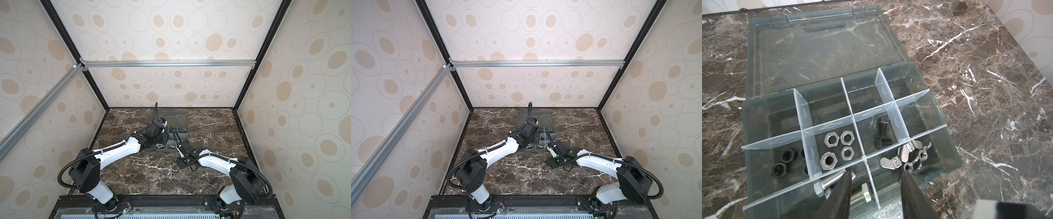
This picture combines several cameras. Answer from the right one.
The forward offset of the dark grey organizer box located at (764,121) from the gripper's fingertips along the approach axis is 12.2 centimetres.
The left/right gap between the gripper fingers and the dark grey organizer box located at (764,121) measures 19.1 centimetres left.
